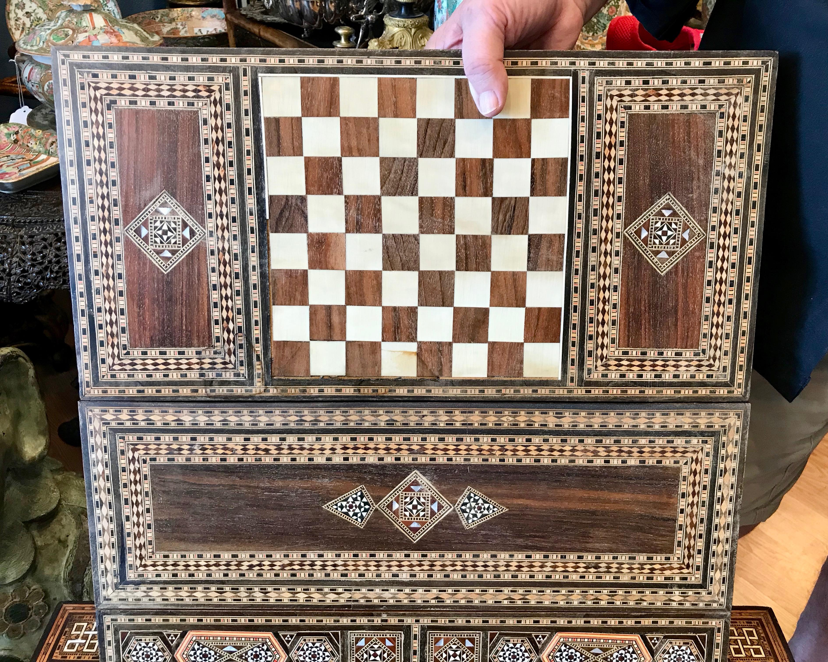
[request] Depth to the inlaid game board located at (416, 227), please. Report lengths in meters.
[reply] Somewhere near 0.596 meters.
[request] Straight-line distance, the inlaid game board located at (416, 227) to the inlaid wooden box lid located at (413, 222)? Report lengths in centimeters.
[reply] I'd say 0.4 centimeters.
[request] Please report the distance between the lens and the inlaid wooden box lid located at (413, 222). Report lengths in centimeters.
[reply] Roughly 59.5 centimeters.
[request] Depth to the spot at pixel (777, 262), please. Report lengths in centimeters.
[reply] That's 64.1 centimeters.
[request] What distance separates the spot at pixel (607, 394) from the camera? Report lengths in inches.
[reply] Its depth is about 24.3 inches.
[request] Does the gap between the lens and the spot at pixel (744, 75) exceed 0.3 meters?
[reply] yes
